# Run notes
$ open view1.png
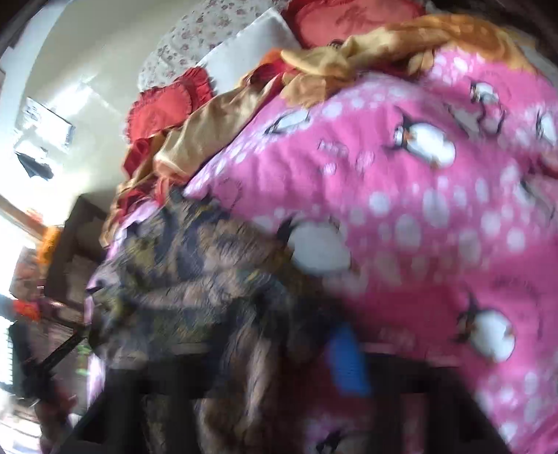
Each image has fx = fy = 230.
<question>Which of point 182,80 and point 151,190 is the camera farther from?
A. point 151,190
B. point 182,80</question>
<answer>B</answer>
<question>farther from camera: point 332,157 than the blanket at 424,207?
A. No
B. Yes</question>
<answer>B</answer>
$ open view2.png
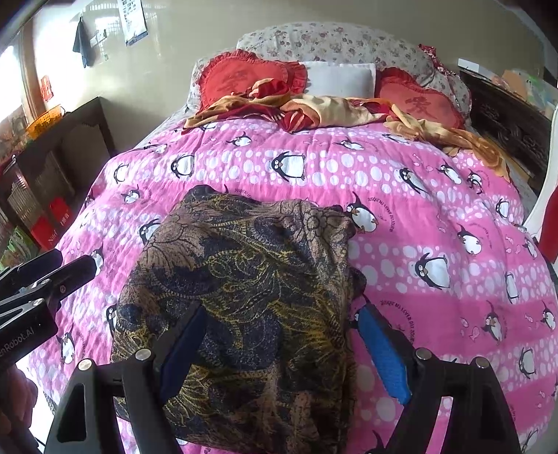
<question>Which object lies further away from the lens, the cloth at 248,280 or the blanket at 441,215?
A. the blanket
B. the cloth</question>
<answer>A</answer>
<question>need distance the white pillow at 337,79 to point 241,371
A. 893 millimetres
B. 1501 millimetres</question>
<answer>A</answer>
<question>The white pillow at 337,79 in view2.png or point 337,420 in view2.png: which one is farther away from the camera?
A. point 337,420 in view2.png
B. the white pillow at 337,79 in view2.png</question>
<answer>B</answer>
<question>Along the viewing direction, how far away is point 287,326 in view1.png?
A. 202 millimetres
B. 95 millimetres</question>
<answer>B</answer>
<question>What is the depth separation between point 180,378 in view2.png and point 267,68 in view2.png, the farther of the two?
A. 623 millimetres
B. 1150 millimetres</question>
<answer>A</answer>
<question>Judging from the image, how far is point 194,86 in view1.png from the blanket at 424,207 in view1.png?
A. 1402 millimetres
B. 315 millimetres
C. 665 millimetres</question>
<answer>C</answer>
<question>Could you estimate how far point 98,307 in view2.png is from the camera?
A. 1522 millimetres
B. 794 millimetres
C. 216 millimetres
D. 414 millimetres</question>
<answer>C</answer>
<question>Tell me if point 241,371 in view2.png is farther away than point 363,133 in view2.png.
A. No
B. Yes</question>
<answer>A</answer>
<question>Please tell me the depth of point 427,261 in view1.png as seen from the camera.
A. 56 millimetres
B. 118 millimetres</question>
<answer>B</answer>
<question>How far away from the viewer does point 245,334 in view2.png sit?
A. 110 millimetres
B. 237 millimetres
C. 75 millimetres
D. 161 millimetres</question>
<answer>D</answer>
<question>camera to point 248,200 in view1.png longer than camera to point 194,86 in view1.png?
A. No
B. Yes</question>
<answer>A</answer>
